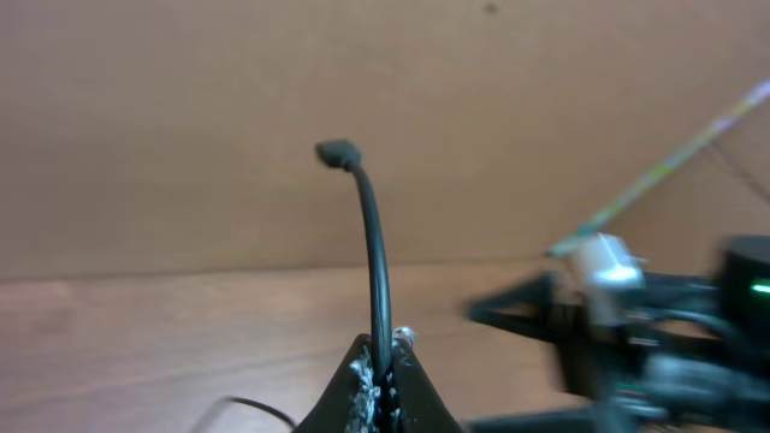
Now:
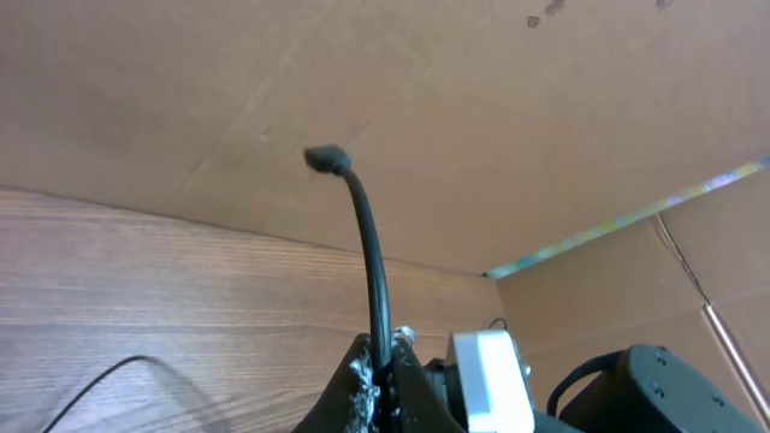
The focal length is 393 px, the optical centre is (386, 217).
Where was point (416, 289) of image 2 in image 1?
[479, 283]
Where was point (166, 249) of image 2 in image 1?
[243, 298]
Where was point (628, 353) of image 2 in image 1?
moved
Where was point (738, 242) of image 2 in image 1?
out of view
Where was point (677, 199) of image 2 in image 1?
[724, 120]
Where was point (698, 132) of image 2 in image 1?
[710, 49]
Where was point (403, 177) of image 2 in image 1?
[427, 180]
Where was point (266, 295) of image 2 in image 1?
[336, 319]
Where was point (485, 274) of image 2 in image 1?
[548, 253]
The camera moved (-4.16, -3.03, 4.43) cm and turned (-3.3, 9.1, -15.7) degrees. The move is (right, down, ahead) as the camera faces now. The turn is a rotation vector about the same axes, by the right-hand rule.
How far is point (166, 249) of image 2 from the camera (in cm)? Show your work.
Match in image 1: (243, 298)
Lens distortion: small
With the camera's turn undone = (243, 298) rotated by (3.3, -9.1, 15.7) degrees = (154, 227)
Disparity in y = 227 - 249 = -22 px
Pixels from centre = 227 - 217 = 10 px
Depth = (focal length * move down - pixels from centre * move ahead) / disparity = (393 * (-3.03) - 10 * 4.43) / (-22) = (-1190.79 - 44.3) / (-22) = -1235.09 / (-22) = 56.1 cm
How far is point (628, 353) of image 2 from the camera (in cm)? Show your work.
Match in image 1: it moved, so can't triangulate
Depth by eye: about 19.7 cm
